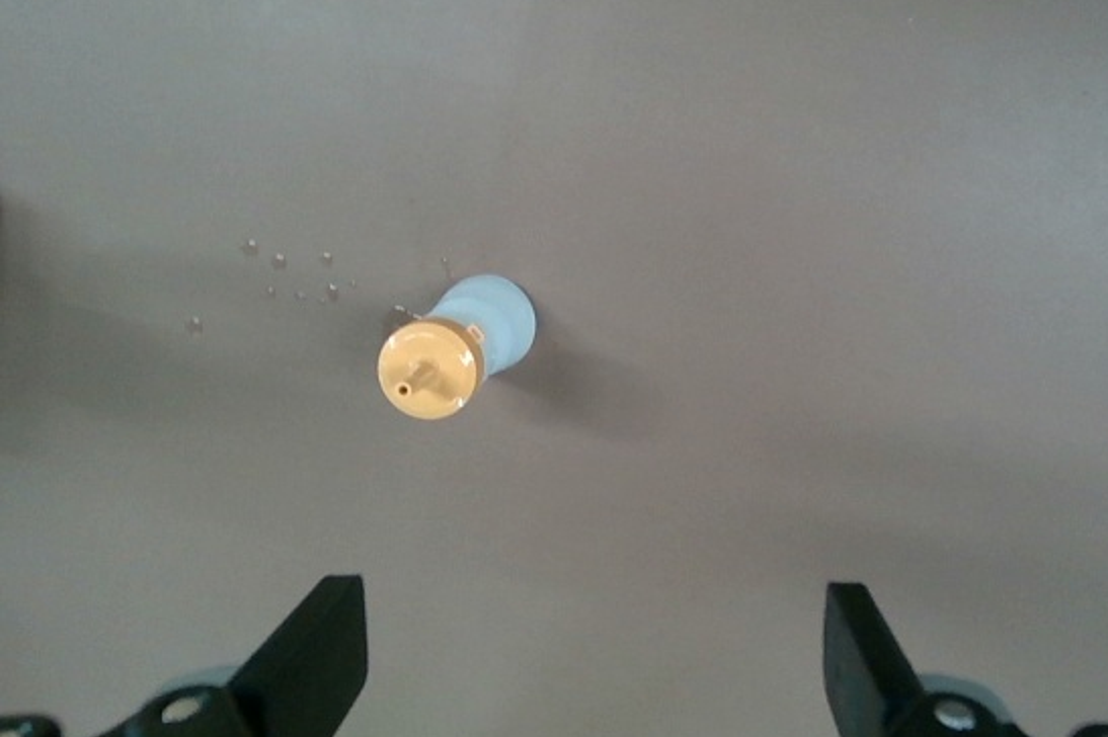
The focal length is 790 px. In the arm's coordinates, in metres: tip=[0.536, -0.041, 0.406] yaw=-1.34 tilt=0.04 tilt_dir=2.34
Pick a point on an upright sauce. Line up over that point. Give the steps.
Upright sauce: at (448, 353)
Where the gripper would land: (651, 319)
Offset right in the image ≈ -0.101 m
Offset up in the image ≈ 0.007 m (measured parallel to the ground, though from here the point appears below the landing spot)
Image right, in the arm's axes = (cos(yaw), sin(yaw)) = (cos(-1.34), sin(-1.34)) = (0.229, -0.973)
Image up, in the arm's axes = (-sin(yaw), cos(yaw)) = (0.973, 0.229)
Move = offset right · image right + offset up · image up = -0.101 · (0.229, -0.973) + 0.007 · (0.973, 0.229) = (-0.016, 0.100) m
Target = tip + move = (0.536, -0.041) + (-0.016, 0.100) = (0.520, 0.059) m
Length of the move = √((-0.016)² + 0.100²) = 0.101 m
Lined up already (within 0.02 m)? 0.101 ≥ 0.02, so no
